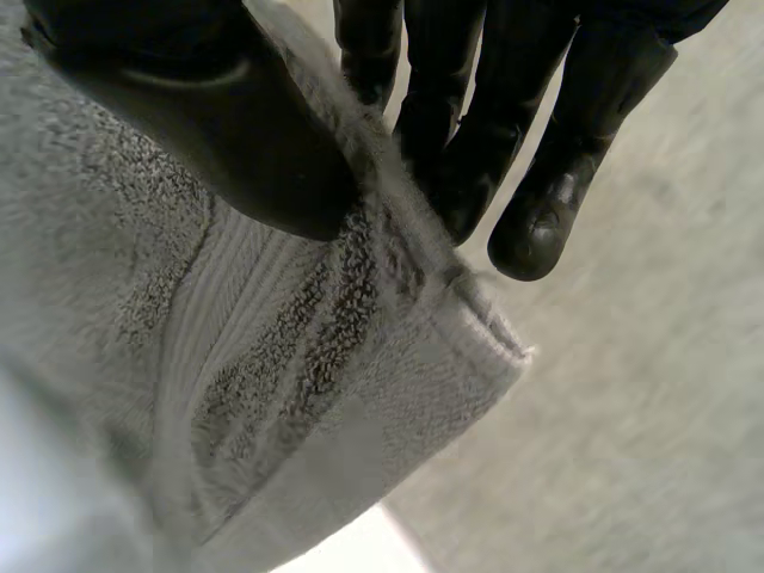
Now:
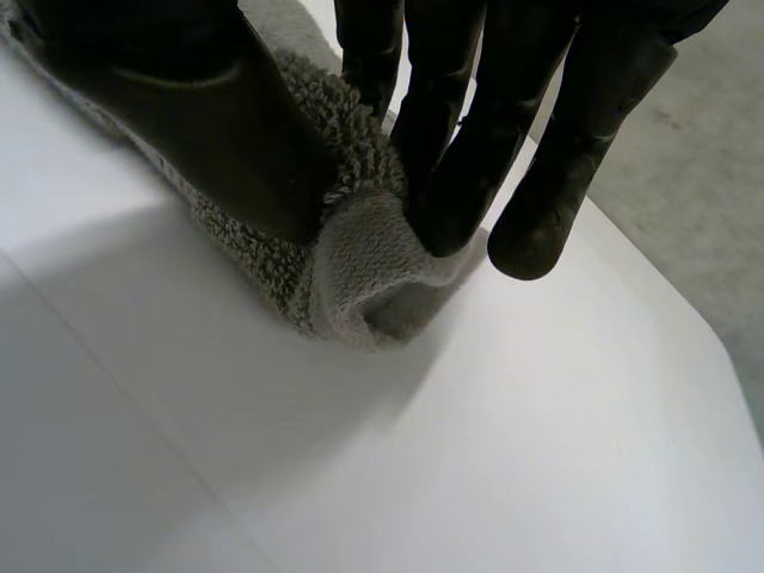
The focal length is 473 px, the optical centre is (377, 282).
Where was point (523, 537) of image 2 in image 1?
out of view
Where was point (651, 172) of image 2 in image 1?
[429, 498]
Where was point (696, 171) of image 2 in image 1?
[459, 503]
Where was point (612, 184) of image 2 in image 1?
[404, 501]
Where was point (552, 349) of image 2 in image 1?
out of view
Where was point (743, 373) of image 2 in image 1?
out of view
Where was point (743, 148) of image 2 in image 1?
[486, 493]
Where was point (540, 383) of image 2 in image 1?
out of view
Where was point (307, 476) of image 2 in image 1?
out of view
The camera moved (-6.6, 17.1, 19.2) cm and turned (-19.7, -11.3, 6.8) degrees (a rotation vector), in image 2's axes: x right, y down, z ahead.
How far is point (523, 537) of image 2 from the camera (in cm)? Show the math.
Same point in image 1: out of view, so can't triangulate
Depth by eye ≈ 17.8 cm
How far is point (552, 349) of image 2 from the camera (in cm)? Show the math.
Same point in image 1: out of view, so can't triangulate
Depth by eye ≈ 26.3 cm
